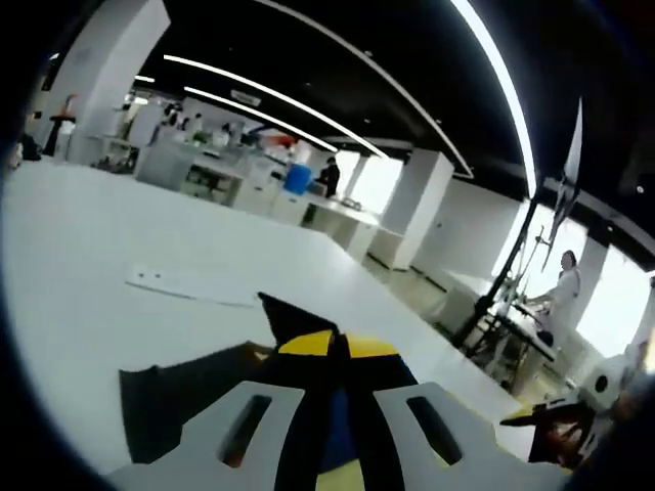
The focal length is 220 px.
Q1. Judge whether the surface at (476,175) lies more than 3 m away from the camera.
A1. Yes.

Q2. How long would a straight line from the thin white strip located at (190,286) to the stand located at (485,306) be, in metres? Digits only.
A2. 0.81

Q3. If you measured from the camera, how much farther would the surface at (380,325) be than the thin white strip located at (190,286), in metres? Digits only.
A3. 0.17

Q4. Depth to the stand located at (485,306), please. Answer in metres. Digits only.
A4. 0.58

Q5. Give me the range from the camera to the surface at (256,189). Answer in metres. Digits only.
A5. 2.07

